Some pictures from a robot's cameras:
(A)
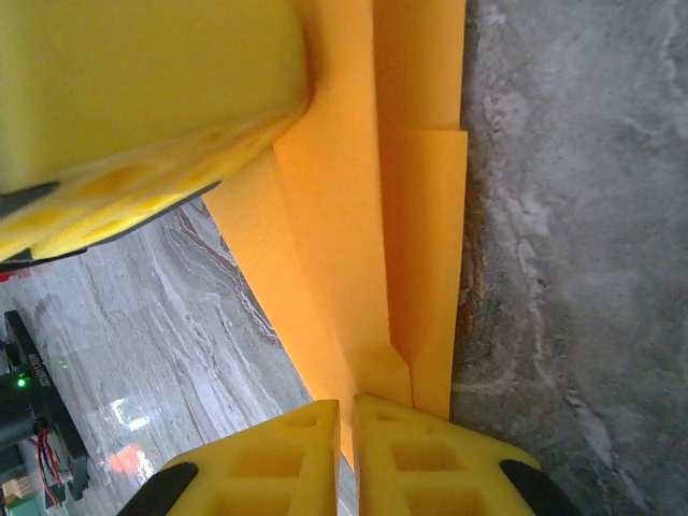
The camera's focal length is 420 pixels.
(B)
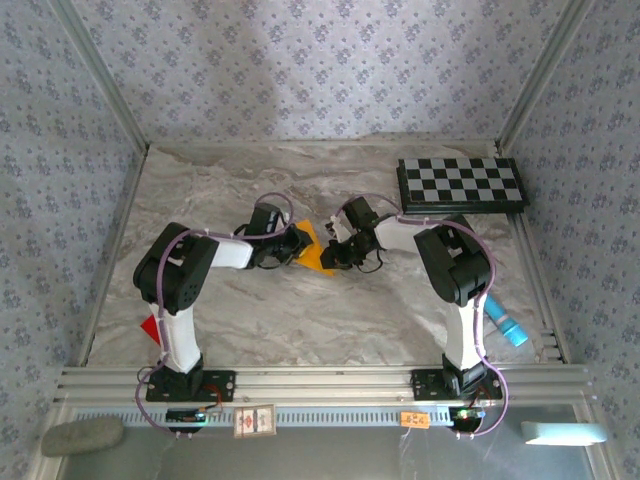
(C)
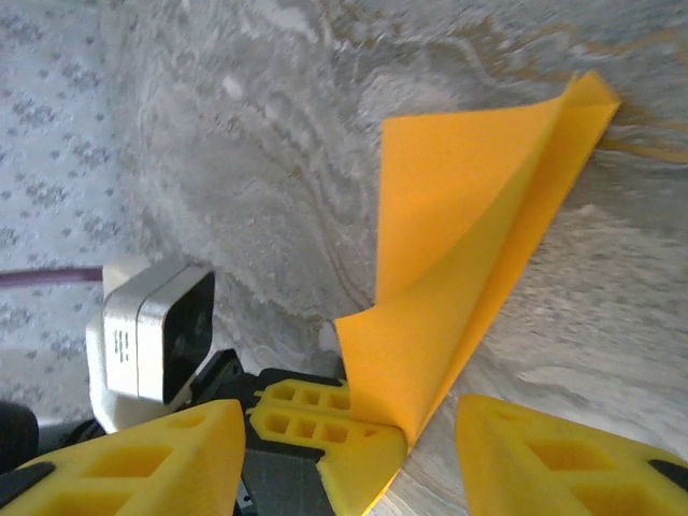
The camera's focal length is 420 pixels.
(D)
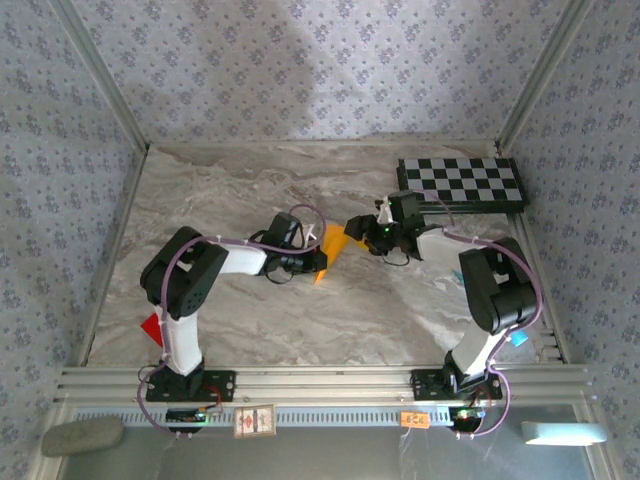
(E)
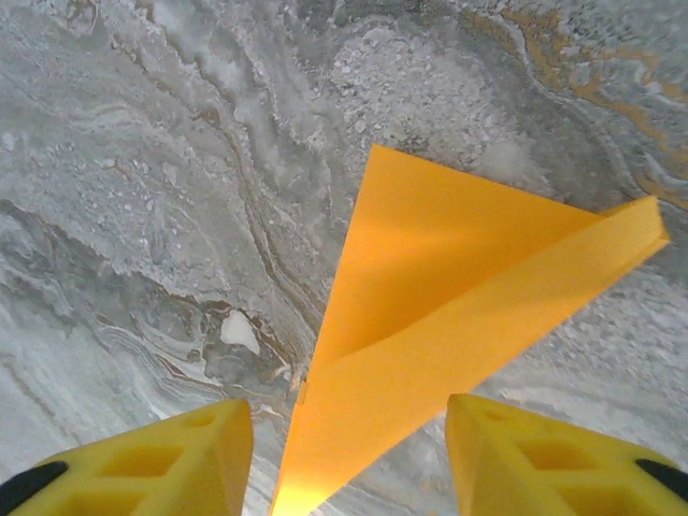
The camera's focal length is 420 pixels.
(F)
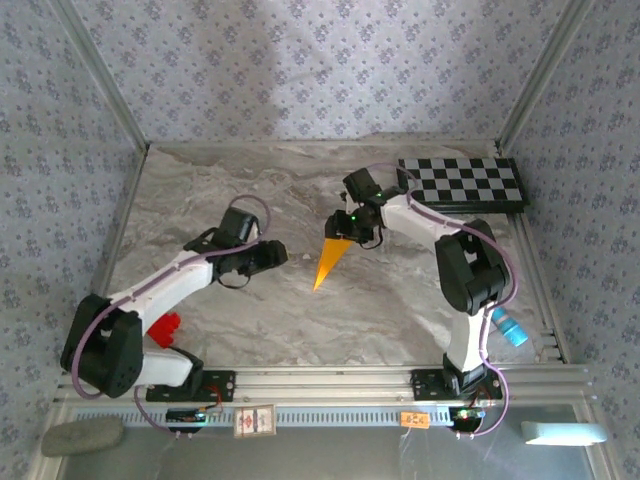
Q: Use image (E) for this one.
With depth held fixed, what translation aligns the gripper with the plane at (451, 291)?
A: Move the gripper 1.3 inches to the right and 0.3 inches up.
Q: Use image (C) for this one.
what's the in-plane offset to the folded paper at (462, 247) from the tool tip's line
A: Adjust 1.5 inches to the right and 0.6 inches up.
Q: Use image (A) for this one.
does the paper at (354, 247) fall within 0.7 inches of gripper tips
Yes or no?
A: No.
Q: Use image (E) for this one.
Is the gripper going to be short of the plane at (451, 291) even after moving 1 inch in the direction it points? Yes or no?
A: Yes.
